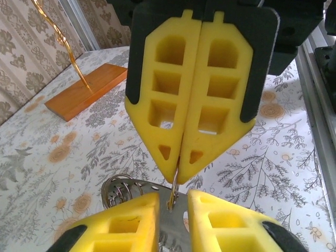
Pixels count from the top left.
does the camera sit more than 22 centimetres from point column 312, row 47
Yes
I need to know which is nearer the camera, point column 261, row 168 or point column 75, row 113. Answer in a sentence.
From the camera's viewpoint, the closer of point column 261, row 168 and point column 75, row 113 is point column 261, row 168.
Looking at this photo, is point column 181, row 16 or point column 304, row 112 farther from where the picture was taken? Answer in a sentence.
Out of point column 181, row 16 and point column 304, row 112, the one further from the camera is point column 304, row 112.
